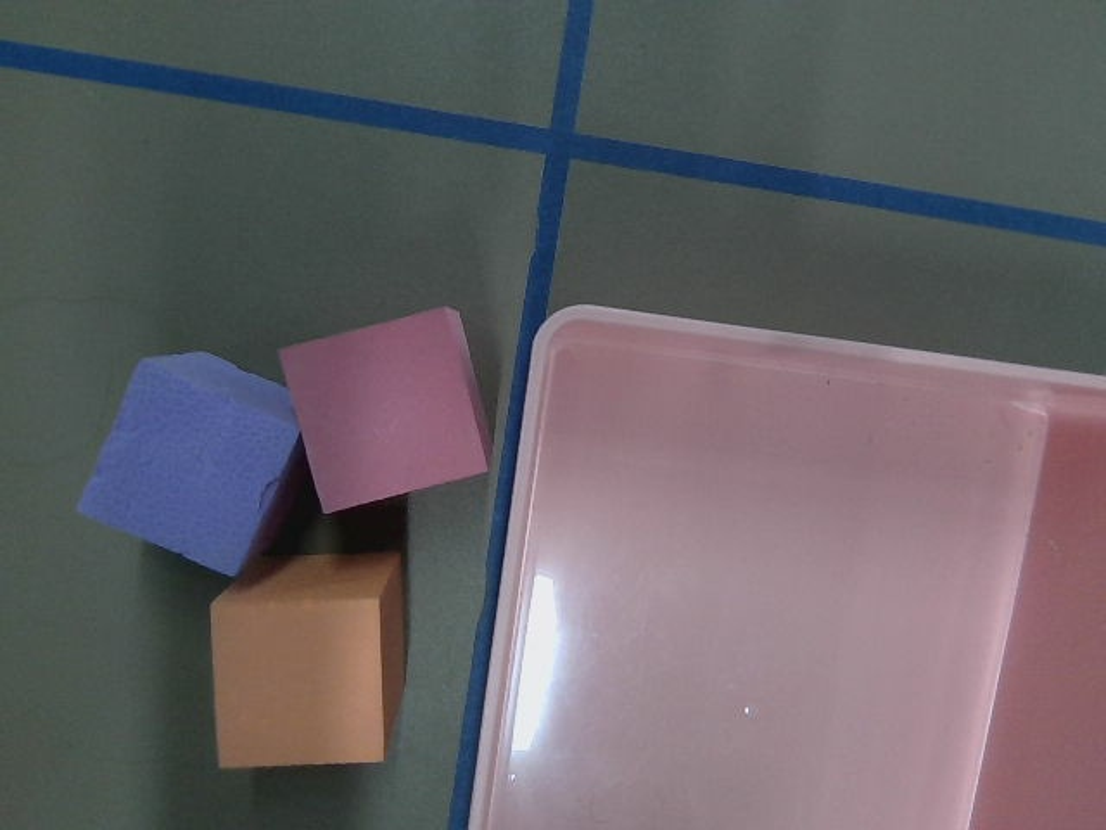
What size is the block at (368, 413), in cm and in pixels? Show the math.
Actual span ≈ 6.2 cm
Edge pixels: (303, 430), (476, 387)
Span in the image = √((476 - 303)² + (430 - 387)²) = 178 px
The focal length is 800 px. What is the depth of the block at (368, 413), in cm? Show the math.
Depth = focal length · actual span / span in the image = 800 · 6.2 / 178 = 27.9 cm
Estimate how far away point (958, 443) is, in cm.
35.0
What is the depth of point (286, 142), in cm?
32.3
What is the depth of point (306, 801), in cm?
35.5
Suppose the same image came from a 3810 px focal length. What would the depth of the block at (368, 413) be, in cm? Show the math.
Depth = focal length · actual span / span in the image = 3810 · 6.2 / 178 = 132.7 cm
